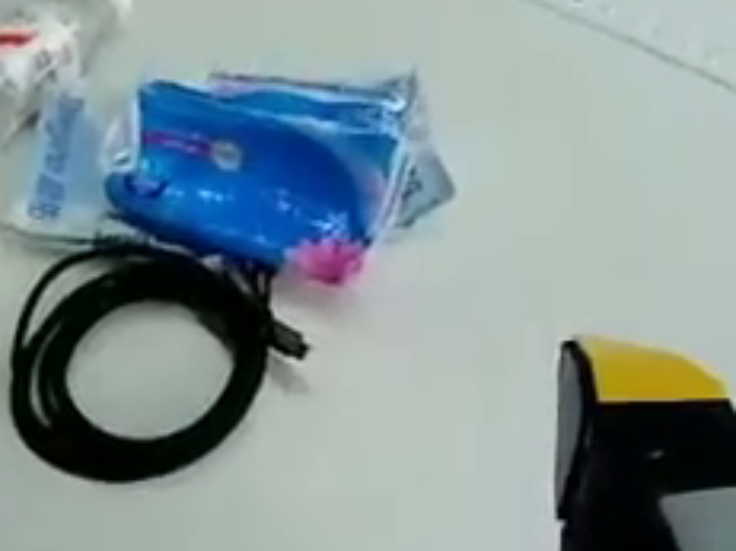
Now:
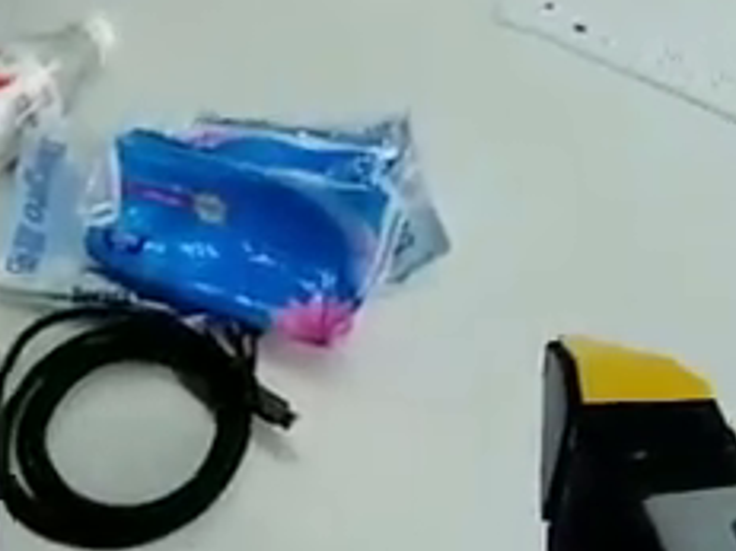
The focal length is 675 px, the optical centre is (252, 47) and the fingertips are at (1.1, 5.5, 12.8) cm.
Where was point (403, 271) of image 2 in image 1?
[411, 215]
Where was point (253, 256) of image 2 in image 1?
[269, 199]
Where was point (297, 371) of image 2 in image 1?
[311, 307]
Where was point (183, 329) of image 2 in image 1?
[200, 270]
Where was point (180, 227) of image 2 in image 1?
[198, 173]
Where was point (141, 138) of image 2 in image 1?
[163, 88]
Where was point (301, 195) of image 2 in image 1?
[314, 142]
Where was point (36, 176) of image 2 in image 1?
[56, 129]
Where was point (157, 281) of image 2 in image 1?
[176, 224]
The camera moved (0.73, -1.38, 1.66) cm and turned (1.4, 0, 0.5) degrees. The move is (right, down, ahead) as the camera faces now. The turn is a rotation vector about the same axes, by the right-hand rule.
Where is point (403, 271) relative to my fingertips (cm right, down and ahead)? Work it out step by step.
Match in image 1: (411, 215)
Lens distortion: too large to triangulate
Estimated depth ≈ 27.6 cm
Right of the camera ≈ 6.5 cm
Down from the camera ≈ 9.7 cm
Offset = (right, down, depth) − fingertips = (6.5, 9.7, 27.6) − (1.1, 5.5, 12.8) = (5.4, 4.2, 14.8) cm
Between the fingers? no
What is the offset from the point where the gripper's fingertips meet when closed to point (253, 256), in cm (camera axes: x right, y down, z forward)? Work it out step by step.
Match in image 1: (269, 199)
Lens distortion: too large to triangulate
Estimated depth ≈ 27.9 cm
Right of the camera ≈ 0.0 cm
Down from the camera ≈ 8.9 cm
Offset = (right, down, depth) − fingertips = (0.0, 8.9, 27.9) − (1.1, 5.5, 12.8) = (-1.1, 3.4, 15.1) cm
Between the fingers? no
